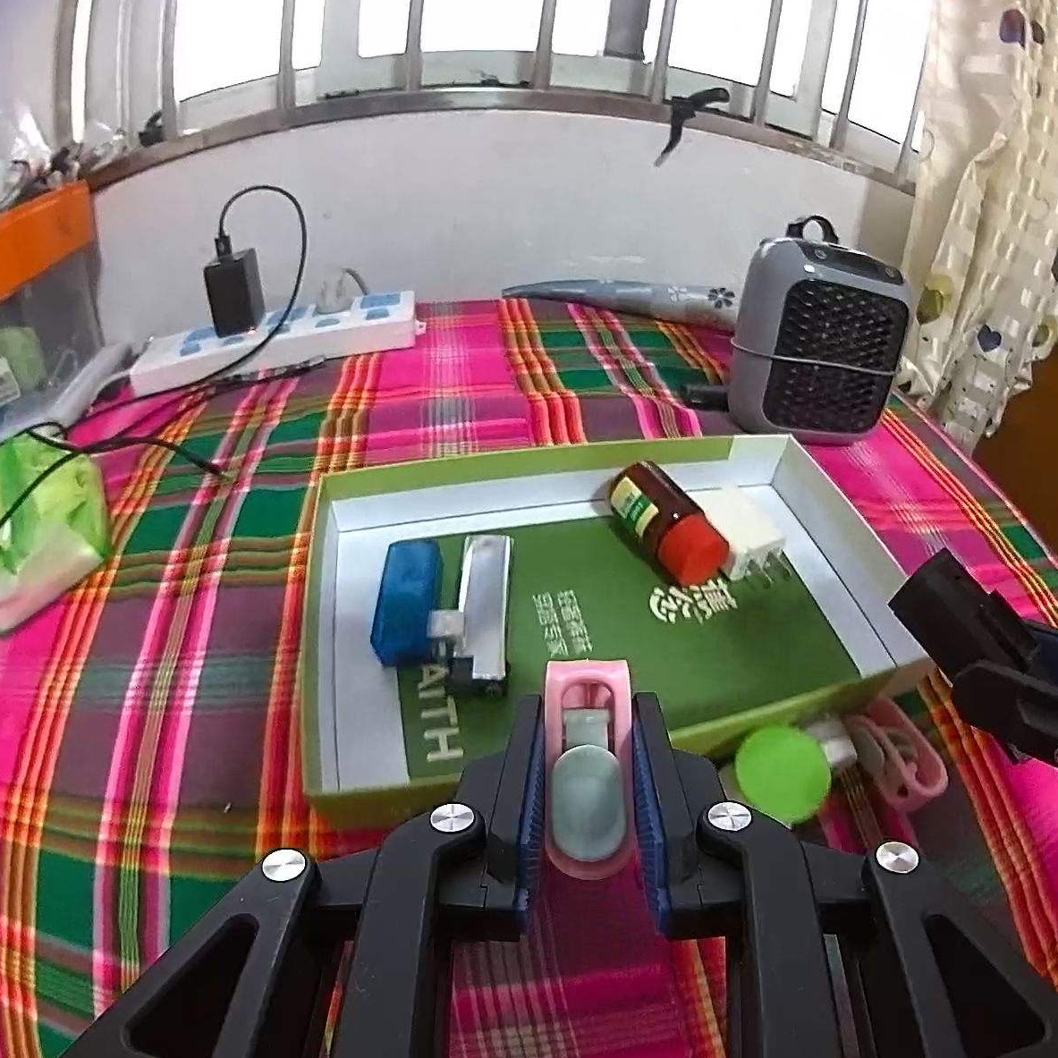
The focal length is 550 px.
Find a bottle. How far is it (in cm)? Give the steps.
Pixel: (655, 512)
Endpoints: (617, 476), (716, 574)
Size in the image = √((716 − 617)² + (574 − 476)²) = 139 px
Actual size ≈ 6.2 cm
Distance = focal length × actual size ÷ size in the image = 550 × 6.2 ÷ 139 = 24.5 cm
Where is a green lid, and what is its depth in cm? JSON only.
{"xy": [784, 774], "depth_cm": 15.3}
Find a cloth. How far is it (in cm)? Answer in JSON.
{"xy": [128, 762], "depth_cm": 15.2}
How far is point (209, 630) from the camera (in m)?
0.199
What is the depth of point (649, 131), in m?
0.481
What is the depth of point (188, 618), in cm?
20.2
